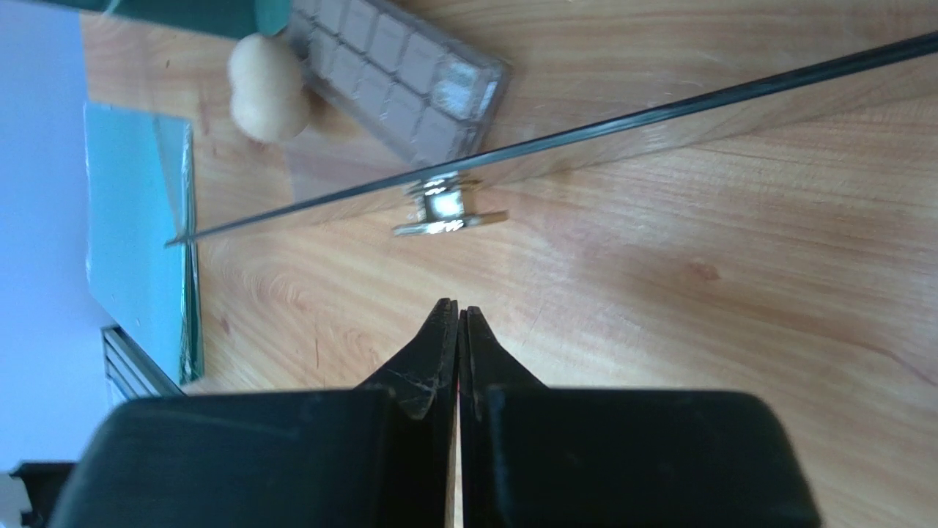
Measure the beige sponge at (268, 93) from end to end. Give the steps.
Actual size ≈ 5.0 cm
Edge pixels: (265, 36), (272, 143)
Apparent size = √((272 − 265)² + (143 − 36)²) = 107 px
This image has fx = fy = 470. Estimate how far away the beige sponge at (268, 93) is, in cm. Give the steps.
Distance = focal length × actual size / apparent size = 470 × 5.0 / 107 = 22.0 cm
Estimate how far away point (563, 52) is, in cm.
16.8
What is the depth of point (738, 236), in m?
0.141
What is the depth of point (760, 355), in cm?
14.2
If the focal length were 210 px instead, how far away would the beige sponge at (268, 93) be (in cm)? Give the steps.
Distance = focal length × actual size / apparent size = 210 × 5.0 / 107 = 9.8 cm
